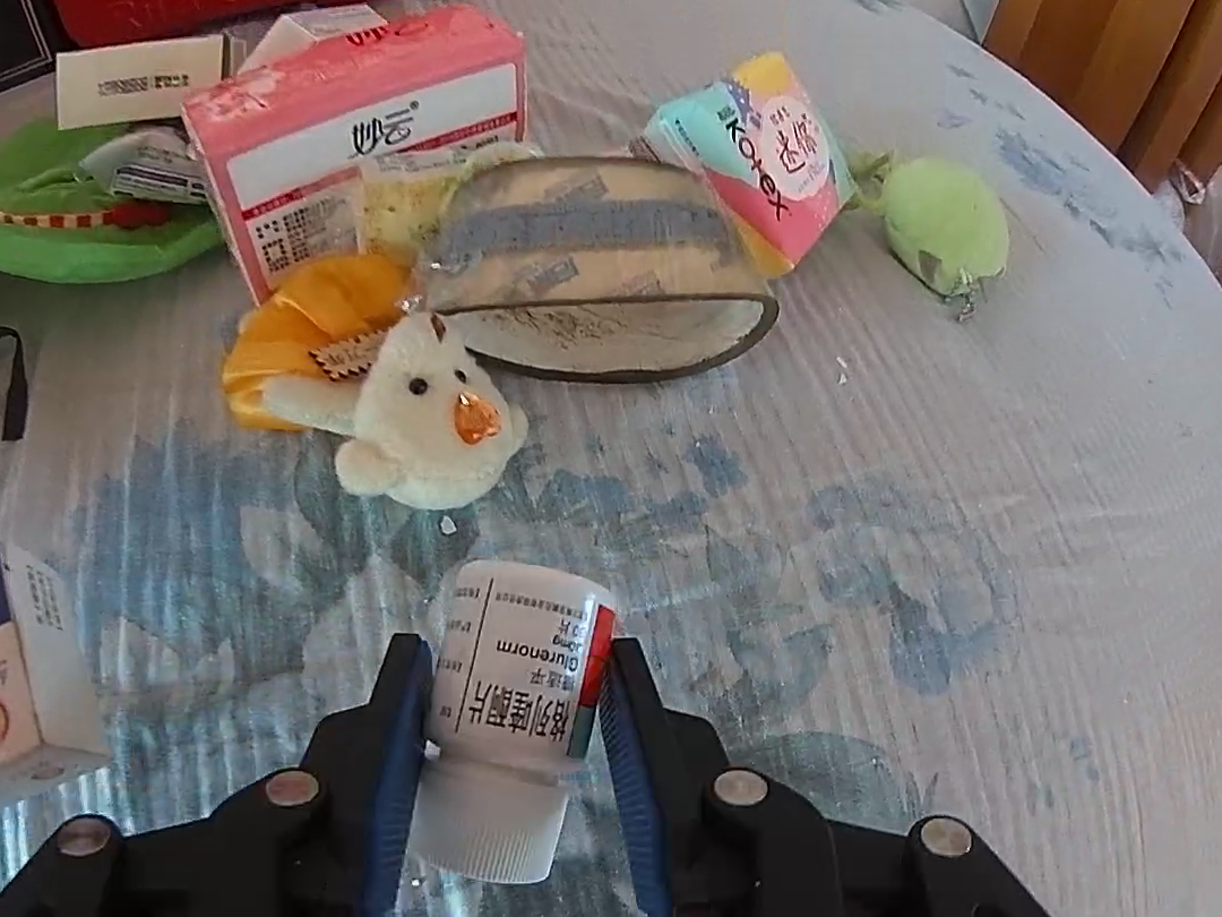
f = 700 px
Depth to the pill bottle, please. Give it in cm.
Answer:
Somewhere near 10.3cm.
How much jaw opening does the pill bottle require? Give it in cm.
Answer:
Probably around 2.5cm.
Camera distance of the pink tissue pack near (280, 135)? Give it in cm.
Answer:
Looks like 18.7cm.
